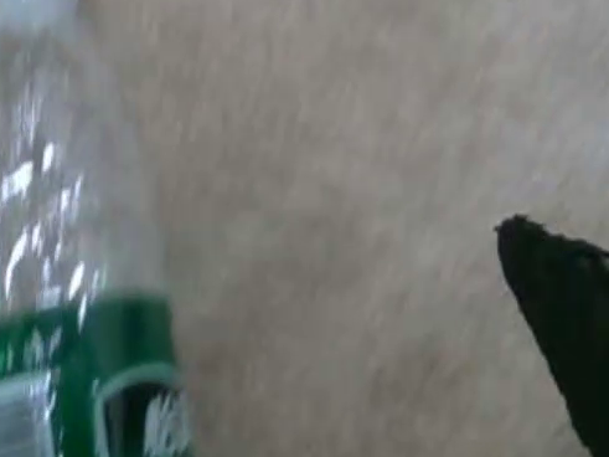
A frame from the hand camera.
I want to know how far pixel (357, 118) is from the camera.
about 21.4 centimeters
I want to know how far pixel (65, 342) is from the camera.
about 12.7 centimeters
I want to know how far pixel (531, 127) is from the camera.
about 23.3 centimeters
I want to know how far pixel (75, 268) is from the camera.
about 13.5 centimeters
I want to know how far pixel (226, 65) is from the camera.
about 20.2 centimeters
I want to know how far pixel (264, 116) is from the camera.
about 20.5 centimeters
